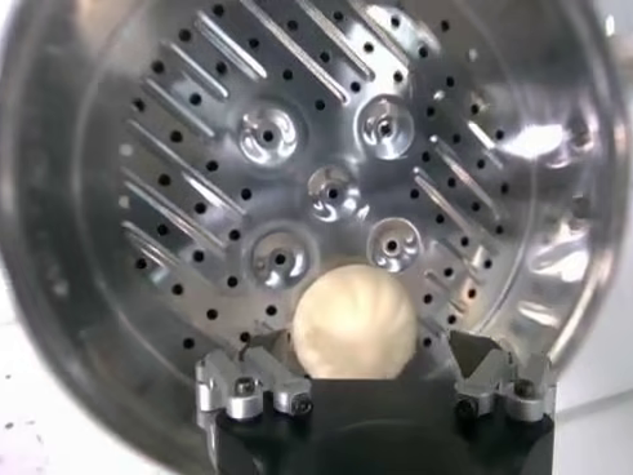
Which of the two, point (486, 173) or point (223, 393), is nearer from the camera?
point (223, 393)

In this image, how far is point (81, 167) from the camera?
21.9cm

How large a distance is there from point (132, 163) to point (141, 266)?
5.7 cm

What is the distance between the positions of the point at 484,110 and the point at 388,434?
213 mm

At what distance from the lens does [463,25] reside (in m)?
0.254

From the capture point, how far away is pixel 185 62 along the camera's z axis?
232 mm

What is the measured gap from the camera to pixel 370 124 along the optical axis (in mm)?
252

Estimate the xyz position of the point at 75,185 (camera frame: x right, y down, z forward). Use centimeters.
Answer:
(-11.7, -2.5, 21.6)

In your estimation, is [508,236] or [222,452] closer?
[222,452]

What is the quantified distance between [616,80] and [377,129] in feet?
0.418

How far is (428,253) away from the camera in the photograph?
0.271 m

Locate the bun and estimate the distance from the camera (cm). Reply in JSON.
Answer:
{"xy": [353, 323], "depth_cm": 22.8}

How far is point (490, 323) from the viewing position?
0.271 meters

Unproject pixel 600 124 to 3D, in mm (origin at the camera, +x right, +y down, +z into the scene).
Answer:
(153, -61, 215)

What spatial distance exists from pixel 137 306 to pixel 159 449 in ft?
0.259

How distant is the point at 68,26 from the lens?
18.3cm

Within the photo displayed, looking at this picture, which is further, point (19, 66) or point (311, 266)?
point (311, 266)

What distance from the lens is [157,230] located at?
9.66 inches
